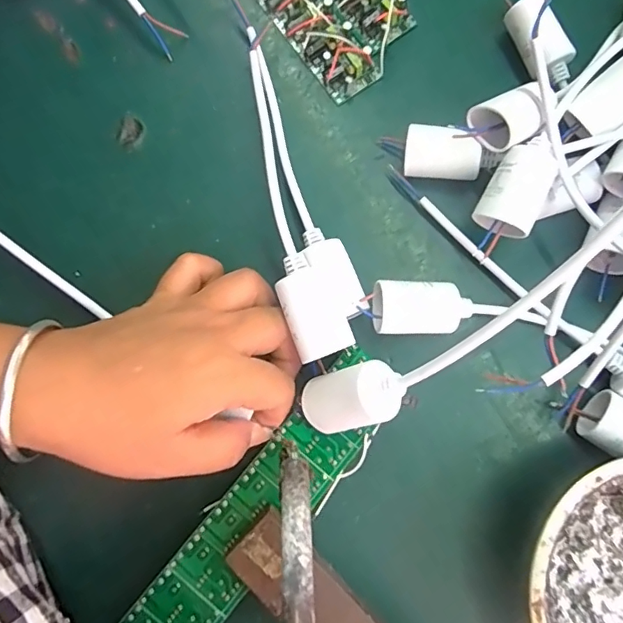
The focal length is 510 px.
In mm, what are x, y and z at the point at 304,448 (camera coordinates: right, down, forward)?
(-3, 71, 273)

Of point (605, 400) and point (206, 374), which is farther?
point (605, 400)

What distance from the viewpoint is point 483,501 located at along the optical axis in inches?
11.01

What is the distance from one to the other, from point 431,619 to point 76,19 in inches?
16.03

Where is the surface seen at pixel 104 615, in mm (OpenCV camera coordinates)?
(-100, 148, 270)

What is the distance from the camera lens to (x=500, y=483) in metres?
0.281

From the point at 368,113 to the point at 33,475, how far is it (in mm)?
279

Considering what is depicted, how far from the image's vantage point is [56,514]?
0.288 metres

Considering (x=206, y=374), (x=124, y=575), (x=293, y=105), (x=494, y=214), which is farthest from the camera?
(x=293, y=105)

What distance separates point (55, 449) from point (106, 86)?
0.223 meters

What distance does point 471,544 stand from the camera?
27.2 cm

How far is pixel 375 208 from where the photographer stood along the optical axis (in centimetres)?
30.1

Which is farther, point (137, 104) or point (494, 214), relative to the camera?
point (137, 104)

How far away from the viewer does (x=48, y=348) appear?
0.226 meters

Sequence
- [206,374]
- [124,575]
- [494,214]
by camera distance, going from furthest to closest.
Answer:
[124,575]
[494,214]
[206,374]

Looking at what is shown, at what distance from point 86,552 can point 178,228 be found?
0.585 ft

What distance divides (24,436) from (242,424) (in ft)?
0.298

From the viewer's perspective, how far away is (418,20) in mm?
323

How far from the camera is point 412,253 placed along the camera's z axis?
29.7 centimetres

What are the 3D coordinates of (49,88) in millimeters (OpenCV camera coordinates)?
(-165, -141, 326)

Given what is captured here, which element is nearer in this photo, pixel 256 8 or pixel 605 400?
pixel 605 400

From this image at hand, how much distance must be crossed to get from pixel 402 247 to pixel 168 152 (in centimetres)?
15.3

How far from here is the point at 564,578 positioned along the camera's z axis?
0.262 meters
